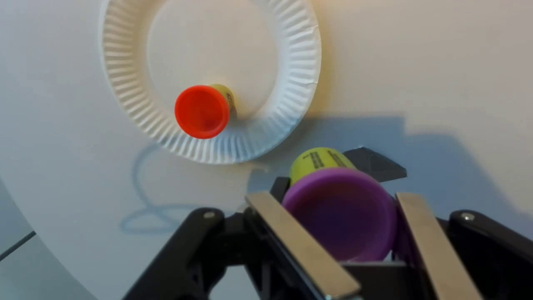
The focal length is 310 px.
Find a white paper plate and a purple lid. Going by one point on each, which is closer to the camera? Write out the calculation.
White paper plate: at (241, 44), depth ≈ 30.4 cm
Purple lid: at (337, 201), depth ≈ 12.7 cm
Comparison: 12.7 < 30.4
Answer: purple lid
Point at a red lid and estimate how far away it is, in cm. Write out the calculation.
Pixel: (200, 108)
Opposite edges: (174, 112), (229, 112)
Size in pixels = 229 − 174 = 55 px
Real size ≈ 5.1 cm
Depth = focal length × real size / size in pixels = 310 × 5.1 / 55 = 28.7 cm
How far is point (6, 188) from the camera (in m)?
0.448
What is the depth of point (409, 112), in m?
0.306
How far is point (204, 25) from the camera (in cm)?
30.2
